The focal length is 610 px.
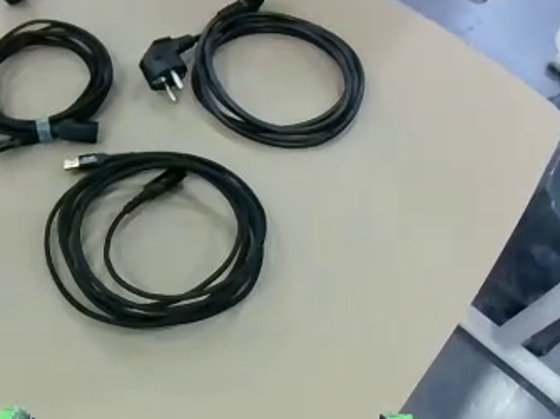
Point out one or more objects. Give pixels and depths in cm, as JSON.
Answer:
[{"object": "largest coil", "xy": [76, 249], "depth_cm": 43.1}]

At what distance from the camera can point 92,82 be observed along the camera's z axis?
1.651ft

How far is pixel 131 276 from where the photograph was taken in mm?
440

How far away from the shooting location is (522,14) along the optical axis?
1847 millimetres

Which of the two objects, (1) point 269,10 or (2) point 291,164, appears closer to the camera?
(2) point 291,164

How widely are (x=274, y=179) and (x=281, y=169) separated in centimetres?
1.1

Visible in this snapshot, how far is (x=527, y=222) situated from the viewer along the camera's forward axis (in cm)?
111.5

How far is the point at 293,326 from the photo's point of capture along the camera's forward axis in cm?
43.7

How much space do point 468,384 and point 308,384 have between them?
0.956 m

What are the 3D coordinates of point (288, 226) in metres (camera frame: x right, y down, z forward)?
(0.007, 0.013, 0.473)

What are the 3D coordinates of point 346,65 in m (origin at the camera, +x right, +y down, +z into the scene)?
(0.062, -0.129, 0.538)

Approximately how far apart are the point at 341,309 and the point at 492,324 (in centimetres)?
92.0

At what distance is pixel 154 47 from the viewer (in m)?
0.511

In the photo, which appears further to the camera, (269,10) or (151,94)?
(269,10)

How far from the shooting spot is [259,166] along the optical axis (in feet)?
1.625

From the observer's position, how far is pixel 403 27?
58.5cm

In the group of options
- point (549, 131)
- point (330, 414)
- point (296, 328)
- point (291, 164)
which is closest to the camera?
point (330, 414)

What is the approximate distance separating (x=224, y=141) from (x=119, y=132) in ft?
0.293
